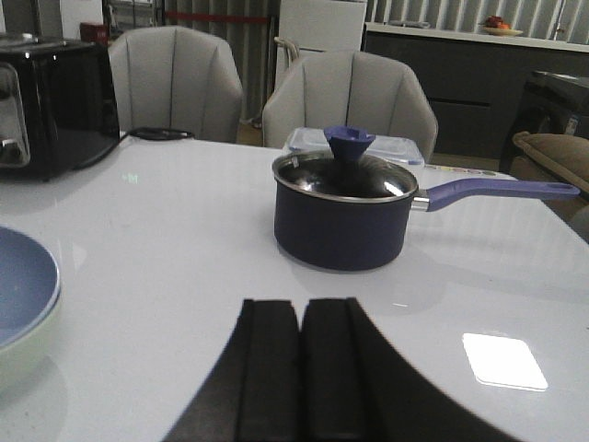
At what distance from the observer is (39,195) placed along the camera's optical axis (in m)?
0.62

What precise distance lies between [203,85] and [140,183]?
2.655 feet

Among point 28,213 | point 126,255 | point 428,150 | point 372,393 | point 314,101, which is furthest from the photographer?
point 314,101

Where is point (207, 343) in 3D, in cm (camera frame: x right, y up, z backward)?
(-7.1, -11.2, -38.4)

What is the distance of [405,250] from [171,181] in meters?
0.37

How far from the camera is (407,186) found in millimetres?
511

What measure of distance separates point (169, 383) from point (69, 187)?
417 millimetres

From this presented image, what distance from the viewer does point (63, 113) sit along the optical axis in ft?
2.18

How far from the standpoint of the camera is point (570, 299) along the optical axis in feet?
1.62

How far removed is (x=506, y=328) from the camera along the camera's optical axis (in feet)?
1.44

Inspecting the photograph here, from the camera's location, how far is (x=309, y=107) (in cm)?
132.9

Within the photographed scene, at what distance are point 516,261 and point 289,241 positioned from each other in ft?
0.93

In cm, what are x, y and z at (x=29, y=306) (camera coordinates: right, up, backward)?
(-20.8, -7.6, -36.4)

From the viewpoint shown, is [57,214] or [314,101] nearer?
[57,214]

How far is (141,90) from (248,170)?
0.81m

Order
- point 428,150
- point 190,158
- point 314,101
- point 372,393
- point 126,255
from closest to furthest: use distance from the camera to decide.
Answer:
point 372,393 → point 126,255 → point 190,158 → point 428,150 → point 314,101

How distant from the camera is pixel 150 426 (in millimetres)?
307

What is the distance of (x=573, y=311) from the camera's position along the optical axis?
47.4 cm

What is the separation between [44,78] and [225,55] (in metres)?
0.88

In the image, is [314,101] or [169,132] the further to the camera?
[314,101]

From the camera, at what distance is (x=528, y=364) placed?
395 millimetres

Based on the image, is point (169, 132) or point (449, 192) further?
point (169, 132)

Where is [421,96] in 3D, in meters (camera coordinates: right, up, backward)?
(0.360, 0.314, -1.255)
